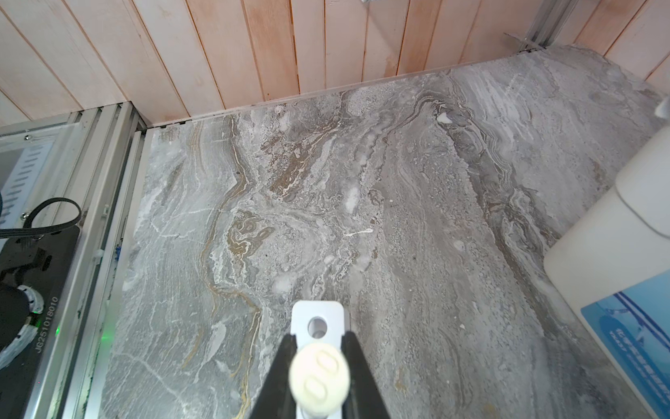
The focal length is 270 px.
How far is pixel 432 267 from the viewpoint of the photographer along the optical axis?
0.260 metres

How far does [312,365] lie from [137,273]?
26.7 cm

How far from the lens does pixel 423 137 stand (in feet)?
1.157

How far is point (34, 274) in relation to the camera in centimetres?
24.8

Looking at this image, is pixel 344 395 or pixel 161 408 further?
pixel 161 408

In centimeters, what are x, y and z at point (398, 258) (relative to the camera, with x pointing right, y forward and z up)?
(5.9, 26.6, -4.2)

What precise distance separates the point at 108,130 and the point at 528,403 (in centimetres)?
55.1

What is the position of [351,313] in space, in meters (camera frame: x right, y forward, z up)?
(0.013, 0.239, -0.082)

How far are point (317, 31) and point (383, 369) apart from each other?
42.8cm

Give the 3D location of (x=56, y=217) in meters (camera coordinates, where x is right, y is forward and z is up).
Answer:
(-0.316, 0.288, -0.008)

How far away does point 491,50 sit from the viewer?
20.55 inches

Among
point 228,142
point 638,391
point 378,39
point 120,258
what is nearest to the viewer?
point 638,391

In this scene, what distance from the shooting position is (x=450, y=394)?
0.692 ft

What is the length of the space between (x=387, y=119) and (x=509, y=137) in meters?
0.152

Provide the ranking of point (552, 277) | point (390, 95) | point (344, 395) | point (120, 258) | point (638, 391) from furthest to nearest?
point (390, 95) > point (120, 258) > point (552, 277) > point (638, 391) > point (344, 395)

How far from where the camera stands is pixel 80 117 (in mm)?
393

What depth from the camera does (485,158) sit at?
332mm

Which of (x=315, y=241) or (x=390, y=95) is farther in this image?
(x=390, y=95)

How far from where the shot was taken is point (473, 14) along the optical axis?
0.460 meters

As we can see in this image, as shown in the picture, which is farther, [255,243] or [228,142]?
[228,142]

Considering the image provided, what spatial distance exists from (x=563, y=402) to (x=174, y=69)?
556 millimetres

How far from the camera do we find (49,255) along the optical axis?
25.8 cm

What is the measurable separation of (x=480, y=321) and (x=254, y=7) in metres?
0.443
